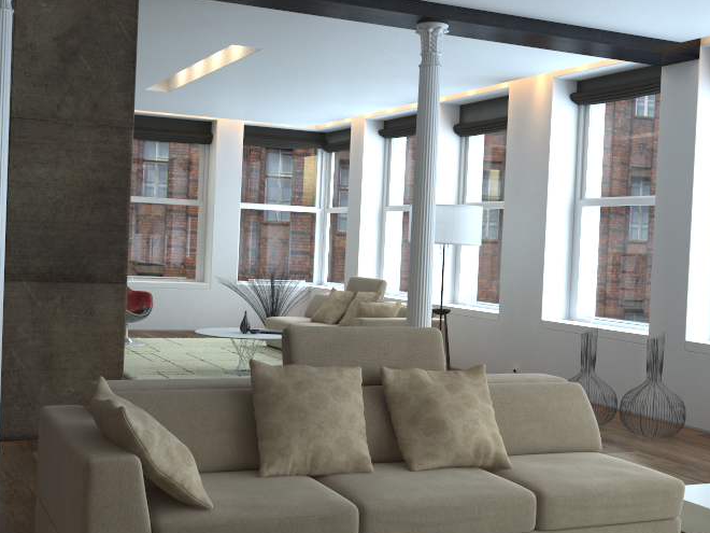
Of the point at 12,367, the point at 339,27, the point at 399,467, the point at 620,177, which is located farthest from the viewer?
the point at 620,177

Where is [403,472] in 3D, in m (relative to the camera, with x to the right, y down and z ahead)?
(0.20, 0.84, 3.94)

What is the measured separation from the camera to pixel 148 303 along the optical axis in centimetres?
1148

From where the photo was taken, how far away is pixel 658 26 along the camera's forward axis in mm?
7081

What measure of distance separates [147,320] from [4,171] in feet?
25.3

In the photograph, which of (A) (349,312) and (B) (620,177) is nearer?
(B) (620,177)

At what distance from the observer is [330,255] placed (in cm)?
1432

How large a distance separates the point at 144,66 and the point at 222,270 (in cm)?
466

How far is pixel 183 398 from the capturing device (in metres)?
3.82

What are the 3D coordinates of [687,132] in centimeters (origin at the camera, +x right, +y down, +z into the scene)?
(264, -106, 777)

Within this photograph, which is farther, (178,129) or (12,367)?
(178,129)

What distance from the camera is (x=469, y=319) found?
410 inches

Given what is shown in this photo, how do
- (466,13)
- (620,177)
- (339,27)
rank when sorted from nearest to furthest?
(466,13), (339,27), (620,177)

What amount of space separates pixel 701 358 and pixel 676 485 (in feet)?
12.0

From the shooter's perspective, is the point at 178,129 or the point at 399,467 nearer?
the point at 399,467

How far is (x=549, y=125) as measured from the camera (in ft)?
30.5

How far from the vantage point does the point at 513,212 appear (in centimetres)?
977

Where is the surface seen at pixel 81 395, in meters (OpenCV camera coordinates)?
(-1.75, 0.83, 6.01)

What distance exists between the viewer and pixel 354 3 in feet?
20.7

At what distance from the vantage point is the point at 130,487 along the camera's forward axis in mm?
3083

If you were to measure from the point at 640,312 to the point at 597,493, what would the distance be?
4.95m

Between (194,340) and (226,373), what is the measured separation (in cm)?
283

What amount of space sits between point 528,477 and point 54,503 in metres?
1.91
